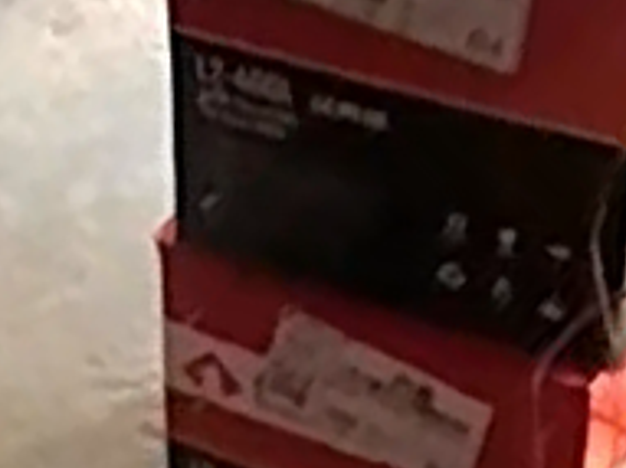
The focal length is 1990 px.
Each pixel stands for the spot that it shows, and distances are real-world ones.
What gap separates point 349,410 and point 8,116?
79.9cm

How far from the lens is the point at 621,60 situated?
25.43 inches

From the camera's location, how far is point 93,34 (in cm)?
160.3

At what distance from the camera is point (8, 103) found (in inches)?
60.65

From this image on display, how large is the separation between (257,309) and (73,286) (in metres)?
0.590

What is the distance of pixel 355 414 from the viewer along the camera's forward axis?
787 millimetres

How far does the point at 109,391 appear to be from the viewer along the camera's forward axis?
1.290m

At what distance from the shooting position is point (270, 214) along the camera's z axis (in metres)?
0.764

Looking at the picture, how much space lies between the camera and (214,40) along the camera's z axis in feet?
2.341

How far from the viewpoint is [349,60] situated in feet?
2.285

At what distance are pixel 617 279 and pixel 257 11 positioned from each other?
0.512ft

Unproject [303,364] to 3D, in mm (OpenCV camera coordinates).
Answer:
(-4, 52, 789)

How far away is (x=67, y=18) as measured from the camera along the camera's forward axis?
5.335 ft

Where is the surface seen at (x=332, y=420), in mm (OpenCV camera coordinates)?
(7, 73, 791)

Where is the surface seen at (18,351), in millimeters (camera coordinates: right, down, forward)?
(-197, 79, 1324)
